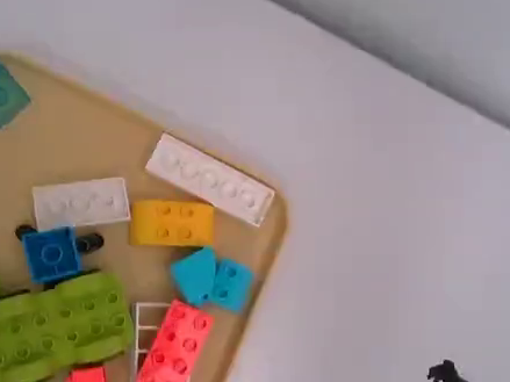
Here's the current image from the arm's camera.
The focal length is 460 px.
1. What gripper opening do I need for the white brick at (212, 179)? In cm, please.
3.2 centimetres
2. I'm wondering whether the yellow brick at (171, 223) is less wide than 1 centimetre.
no
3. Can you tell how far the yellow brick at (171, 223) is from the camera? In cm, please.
32.6 centimetres
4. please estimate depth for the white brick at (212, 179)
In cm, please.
34.1 centimetres
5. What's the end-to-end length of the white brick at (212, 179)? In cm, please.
9.6 centimetres
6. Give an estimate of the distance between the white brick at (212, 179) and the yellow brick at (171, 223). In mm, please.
47 millimetres
